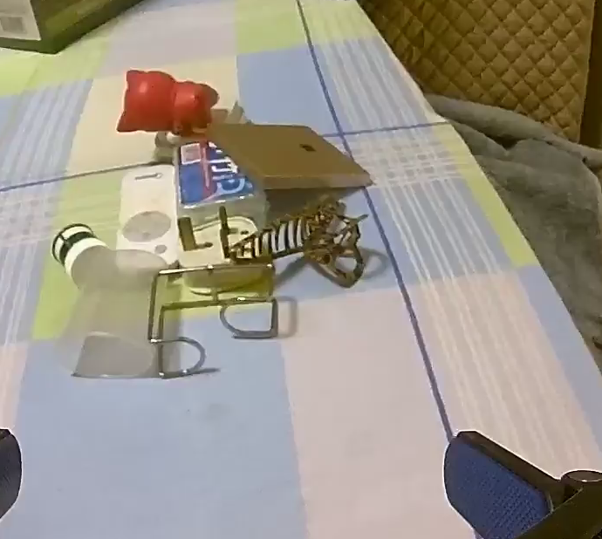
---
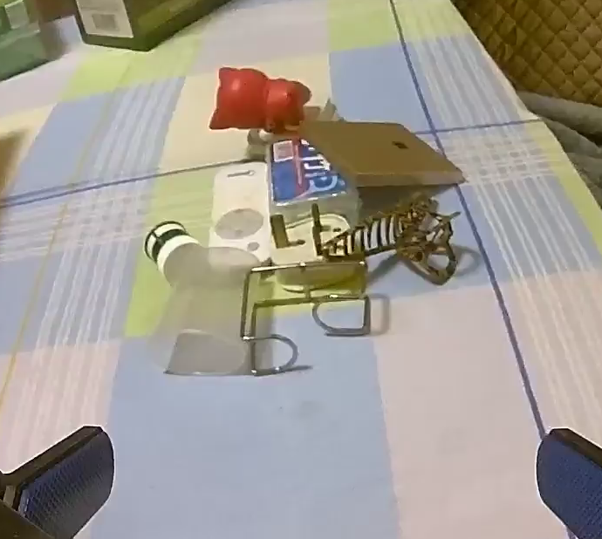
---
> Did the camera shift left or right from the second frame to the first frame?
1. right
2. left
1
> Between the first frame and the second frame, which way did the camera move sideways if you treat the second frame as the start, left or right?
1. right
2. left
1
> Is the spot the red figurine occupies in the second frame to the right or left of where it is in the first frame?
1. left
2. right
2
